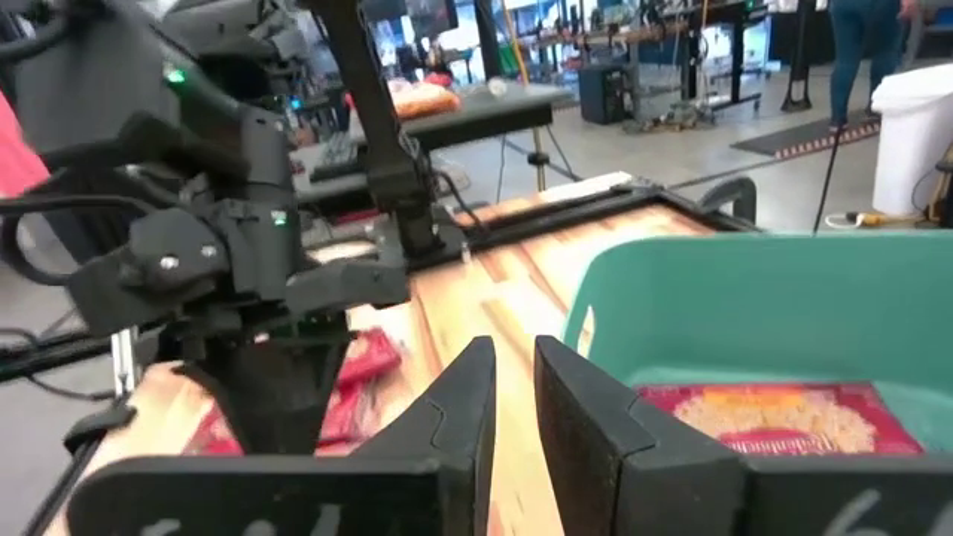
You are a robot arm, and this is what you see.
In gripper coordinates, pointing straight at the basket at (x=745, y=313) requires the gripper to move down.
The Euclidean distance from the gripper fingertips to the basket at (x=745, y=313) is 0.321 m.
